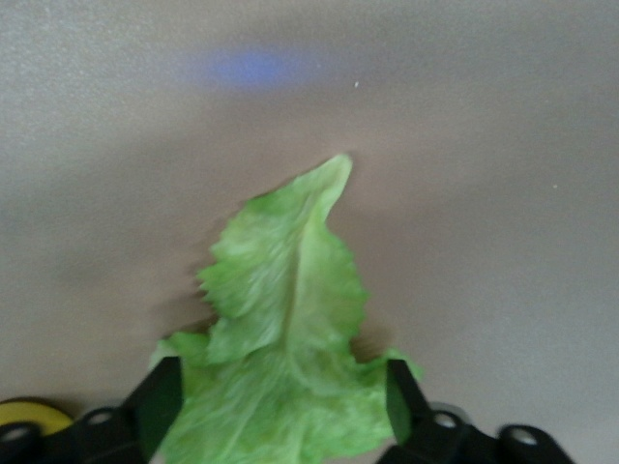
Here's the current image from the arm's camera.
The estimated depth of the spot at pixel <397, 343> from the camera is 172 mm.
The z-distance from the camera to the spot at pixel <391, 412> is 138 mm.
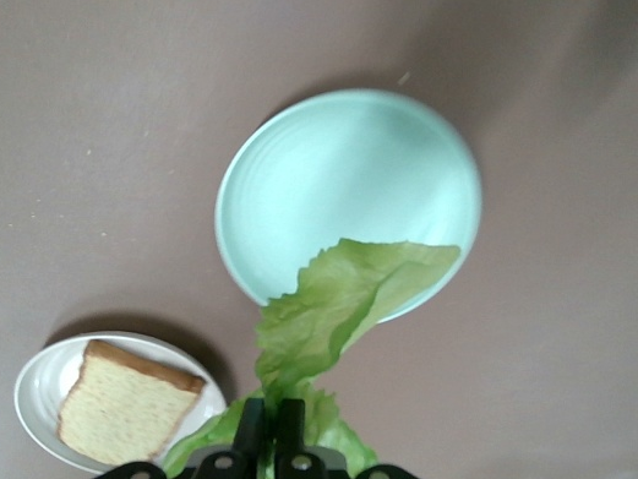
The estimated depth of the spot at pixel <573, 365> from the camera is 485 mm.
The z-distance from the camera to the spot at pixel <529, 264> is 421 mm.
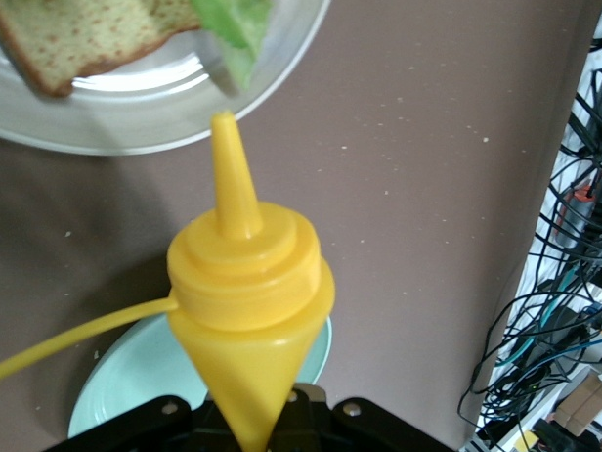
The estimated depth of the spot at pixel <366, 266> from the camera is 354 mm.
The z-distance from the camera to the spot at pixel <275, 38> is 186 mm.
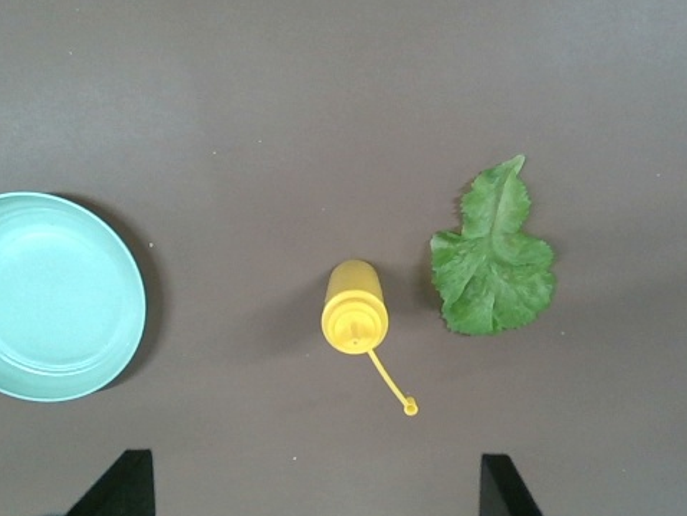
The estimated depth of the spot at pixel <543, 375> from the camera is 547 mm.
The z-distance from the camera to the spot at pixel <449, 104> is 500 mm.
